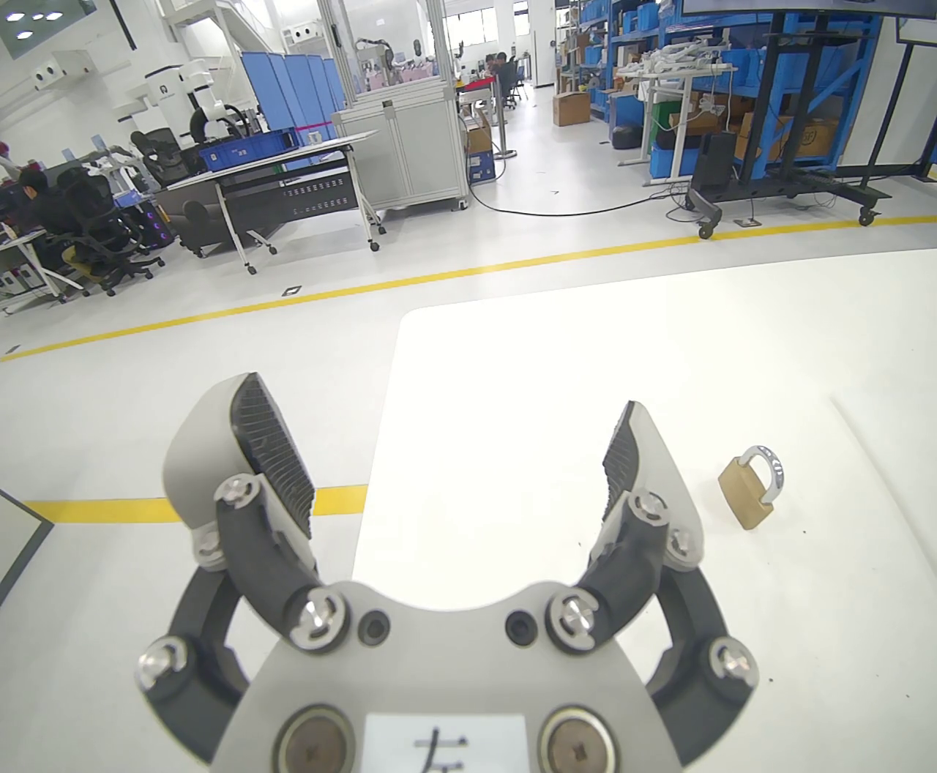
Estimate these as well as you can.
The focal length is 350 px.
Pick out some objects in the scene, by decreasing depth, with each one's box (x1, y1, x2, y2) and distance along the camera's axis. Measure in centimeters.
1. cardboard box: [553, 92, 591, 127], 550.6 cm
2. blue plastic bin: [622, 11, 638, 34], 398.4 cm
3. blue plastic bin: [468, 151, 495, 183], 366.6 cm
4. cardboard box: [466, 113, 493, 155], 348.6 cm
5. blue plastic bin: [637, 3, 658, 31], 339.6 cm
6. black office chair: [48, 170, 165, 296], 306.8 cm
7. black office chair: [131, 128, 197, 187], 286.5 cm
8. blue plastic bin: [649, 143, 699, 179], 278.4 cm
9. cardboard box: [669, 106, 725, 136], 246.9 cm
10. cardboard box: [690, 91, 755, 116], 231.3 cm
11. blue plastic bin: [199, 129, 300, 171], 226.6 cm
12. cardboard box: [735, 113, 838, 161], 217.3 cm
13. black wheeled monitor stand: [687, 12, 890, 239], 202.3 cm
14. white standing desk: [354, 250, 937, 773], 31.9 cm
15. brass padlock: [718, 446, 784, 530], 24.6 cm

